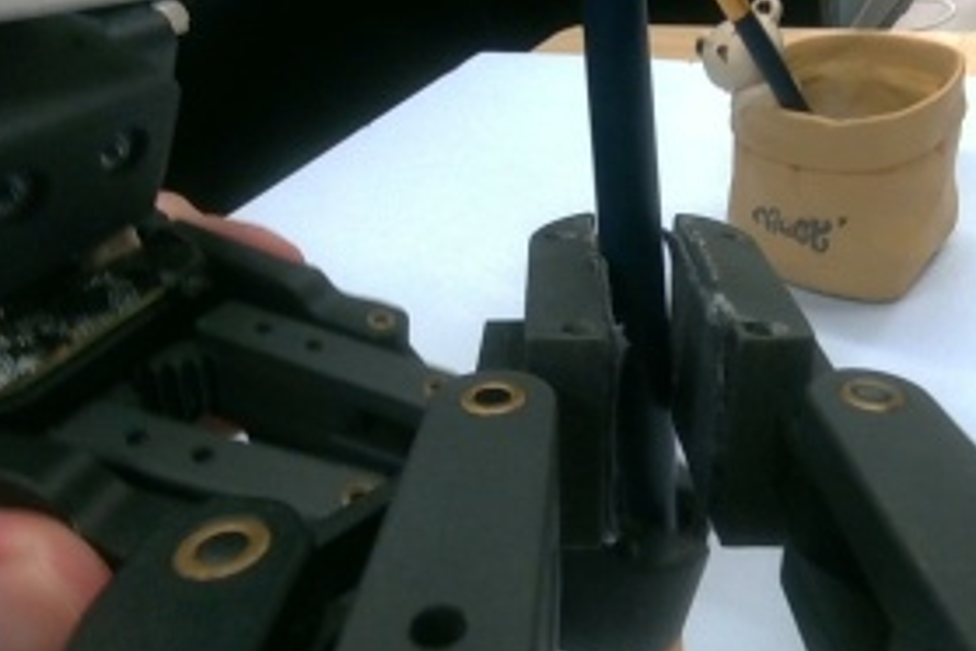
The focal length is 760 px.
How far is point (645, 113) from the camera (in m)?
0.097
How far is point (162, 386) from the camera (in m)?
0.130
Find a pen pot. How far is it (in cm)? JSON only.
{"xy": [844, 201], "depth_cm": 25.5}
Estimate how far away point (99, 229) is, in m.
0.134
